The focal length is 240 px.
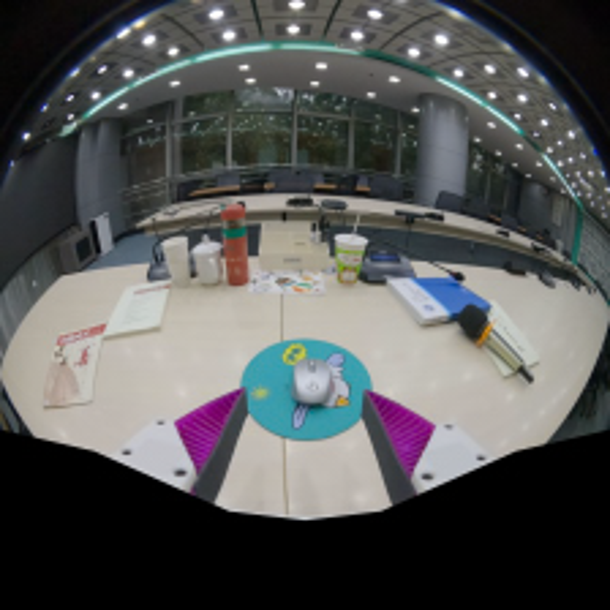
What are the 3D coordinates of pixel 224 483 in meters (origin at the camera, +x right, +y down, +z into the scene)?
(-0.105, 0.233, 0.228)

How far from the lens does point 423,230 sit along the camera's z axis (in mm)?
1818

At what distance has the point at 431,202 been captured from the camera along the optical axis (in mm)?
3523

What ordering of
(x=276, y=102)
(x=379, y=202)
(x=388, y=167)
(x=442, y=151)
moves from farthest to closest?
(x=388, y=167), (x=276, y=102), (x=442, y=151), (x=379, y=202)

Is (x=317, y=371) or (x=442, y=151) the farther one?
(x=442, y=151)

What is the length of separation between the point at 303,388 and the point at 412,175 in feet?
21.39

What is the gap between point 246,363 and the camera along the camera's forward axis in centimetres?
42.1

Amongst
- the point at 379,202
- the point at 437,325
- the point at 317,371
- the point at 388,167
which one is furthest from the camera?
the point at 388,167

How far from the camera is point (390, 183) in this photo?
296.7cm

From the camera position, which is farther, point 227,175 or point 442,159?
point 227,175

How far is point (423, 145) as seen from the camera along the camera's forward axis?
10.429 ft

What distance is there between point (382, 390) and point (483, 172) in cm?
823.7

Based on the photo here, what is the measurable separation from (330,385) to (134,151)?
20.090ft

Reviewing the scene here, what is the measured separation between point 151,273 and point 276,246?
1.447ft

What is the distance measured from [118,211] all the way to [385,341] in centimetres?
579.2

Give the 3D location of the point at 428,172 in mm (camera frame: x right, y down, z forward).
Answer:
(2180, -2317, 3312)

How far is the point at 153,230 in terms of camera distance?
1615 millimetres

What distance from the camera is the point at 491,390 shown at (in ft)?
1.14

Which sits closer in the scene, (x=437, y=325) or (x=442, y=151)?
(x=437, y=325)

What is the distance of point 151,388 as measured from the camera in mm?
344

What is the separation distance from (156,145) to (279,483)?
590.1 cm

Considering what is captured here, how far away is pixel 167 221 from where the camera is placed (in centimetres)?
158.3

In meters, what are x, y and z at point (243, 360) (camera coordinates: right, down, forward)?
(-0.115, 0.105, 0.425)
